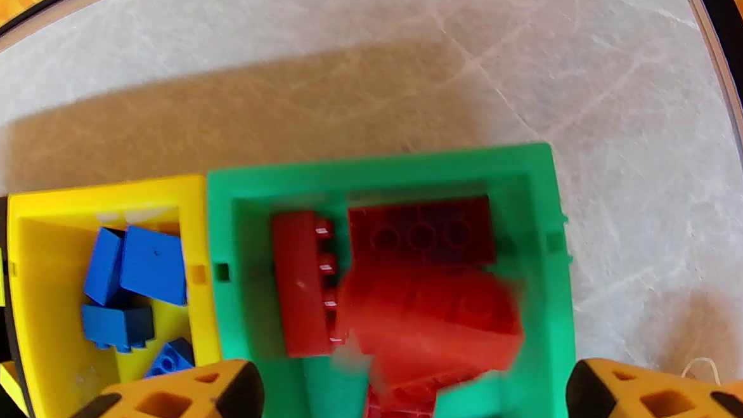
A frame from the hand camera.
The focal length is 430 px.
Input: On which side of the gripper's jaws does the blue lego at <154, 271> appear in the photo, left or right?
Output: Left.
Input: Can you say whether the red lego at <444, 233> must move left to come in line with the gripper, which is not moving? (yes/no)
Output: Yes.
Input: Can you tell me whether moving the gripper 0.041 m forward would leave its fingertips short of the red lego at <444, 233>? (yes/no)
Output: Yes.
